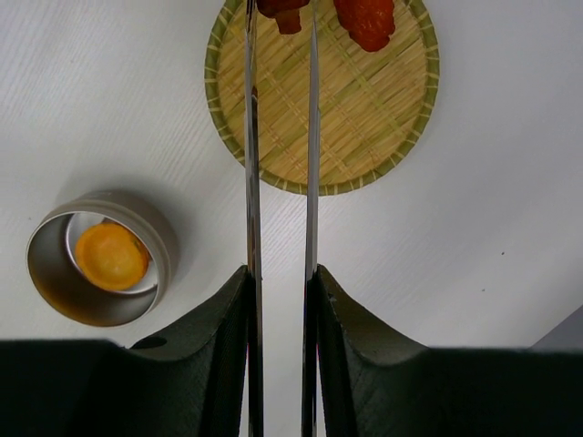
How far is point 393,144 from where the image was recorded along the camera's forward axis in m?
0.292

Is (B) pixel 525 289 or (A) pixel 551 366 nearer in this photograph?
(A) pixel 551 366

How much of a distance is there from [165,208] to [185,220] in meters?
0.021

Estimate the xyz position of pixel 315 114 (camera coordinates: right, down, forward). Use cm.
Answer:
(2.0, -8.6, 28.7)

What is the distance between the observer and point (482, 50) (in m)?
0.280

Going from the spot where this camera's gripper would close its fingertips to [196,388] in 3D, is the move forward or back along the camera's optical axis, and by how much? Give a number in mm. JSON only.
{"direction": "back", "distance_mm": 97}

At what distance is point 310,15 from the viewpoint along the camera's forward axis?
261 mm

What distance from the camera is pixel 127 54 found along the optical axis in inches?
11.00

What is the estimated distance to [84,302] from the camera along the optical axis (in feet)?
1.063

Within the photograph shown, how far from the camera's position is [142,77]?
286 millimetres

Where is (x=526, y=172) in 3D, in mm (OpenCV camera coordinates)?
(211, -44, 317)

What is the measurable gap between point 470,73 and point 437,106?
0.115ft

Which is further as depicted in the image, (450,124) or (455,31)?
(450,124)

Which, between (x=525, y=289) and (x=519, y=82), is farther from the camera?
(x=525, y=289)

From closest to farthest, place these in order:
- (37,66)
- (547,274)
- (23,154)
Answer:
(37,66)
(23,154)
(547,274)

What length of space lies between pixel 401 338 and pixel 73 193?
334 mm

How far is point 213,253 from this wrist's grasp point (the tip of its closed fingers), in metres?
0.209

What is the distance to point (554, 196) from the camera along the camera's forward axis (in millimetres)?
325

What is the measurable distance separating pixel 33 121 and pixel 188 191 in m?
0.140

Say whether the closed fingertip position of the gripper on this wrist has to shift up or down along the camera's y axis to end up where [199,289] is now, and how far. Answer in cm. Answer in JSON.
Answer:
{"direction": "down", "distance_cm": 4.9}

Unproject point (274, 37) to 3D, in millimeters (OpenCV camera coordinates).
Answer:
(-13, -139, 268)

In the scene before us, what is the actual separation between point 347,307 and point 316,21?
0.788 ft

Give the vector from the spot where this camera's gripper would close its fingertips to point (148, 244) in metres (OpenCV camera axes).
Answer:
(-0.110, -0.002, 0.134)

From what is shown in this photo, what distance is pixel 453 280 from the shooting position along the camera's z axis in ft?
1.174

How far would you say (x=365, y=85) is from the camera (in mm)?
282

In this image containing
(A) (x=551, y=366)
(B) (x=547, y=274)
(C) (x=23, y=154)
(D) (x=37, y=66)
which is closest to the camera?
(A) (x=551, y=366)

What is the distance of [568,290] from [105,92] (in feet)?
1.571
